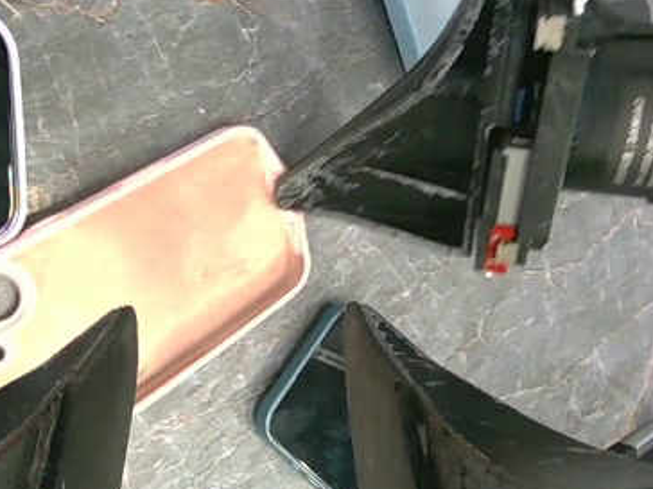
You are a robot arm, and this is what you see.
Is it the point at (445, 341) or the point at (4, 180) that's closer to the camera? the point at (4, 180)
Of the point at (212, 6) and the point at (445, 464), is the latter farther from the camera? nope
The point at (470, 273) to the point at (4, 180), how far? 25.4 centimeters
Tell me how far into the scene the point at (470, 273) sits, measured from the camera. 38.9 centimeters
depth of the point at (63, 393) 9.2 centimeters
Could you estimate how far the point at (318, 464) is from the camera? 31.5 centimeters
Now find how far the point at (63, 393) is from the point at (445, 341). 30.5 centimeters
